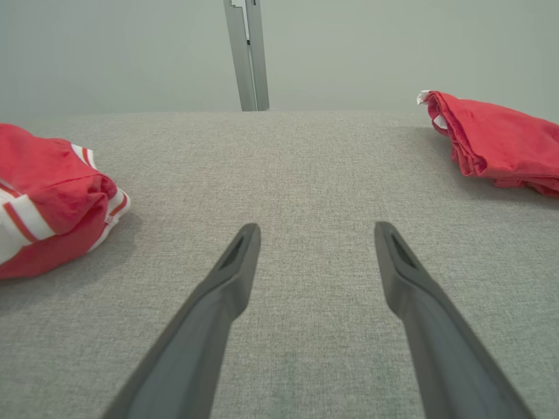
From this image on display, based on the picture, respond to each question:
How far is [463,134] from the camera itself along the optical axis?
0.23 metres

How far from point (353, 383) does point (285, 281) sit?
0.07 meters

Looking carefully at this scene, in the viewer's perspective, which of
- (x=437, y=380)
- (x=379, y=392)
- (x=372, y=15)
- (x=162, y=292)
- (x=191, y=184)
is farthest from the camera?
(x=372, y=15)

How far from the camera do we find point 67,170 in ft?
0.60

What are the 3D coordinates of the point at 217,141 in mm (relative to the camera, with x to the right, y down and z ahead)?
(-67, -74, 316)

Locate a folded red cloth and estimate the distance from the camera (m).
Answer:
[516,146], 0.214 m

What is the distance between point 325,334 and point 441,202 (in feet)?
0.49

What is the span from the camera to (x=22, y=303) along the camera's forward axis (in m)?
0.18

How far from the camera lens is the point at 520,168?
0.662 feet

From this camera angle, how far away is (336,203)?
0.23m

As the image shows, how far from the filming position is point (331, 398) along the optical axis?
0.14m

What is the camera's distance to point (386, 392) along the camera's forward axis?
13.5 cm

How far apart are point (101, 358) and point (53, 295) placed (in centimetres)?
6.0

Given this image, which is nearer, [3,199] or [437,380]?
[437,380]

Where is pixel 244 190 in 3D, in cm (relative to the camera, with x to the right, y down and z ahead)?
(-2.9, -1.6, 24.7)

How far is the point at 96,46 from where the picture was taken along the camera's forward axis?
623mm

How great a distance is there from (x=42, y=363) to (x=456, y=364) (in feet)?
0.65

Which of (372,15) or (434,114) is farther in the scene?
(372,15)
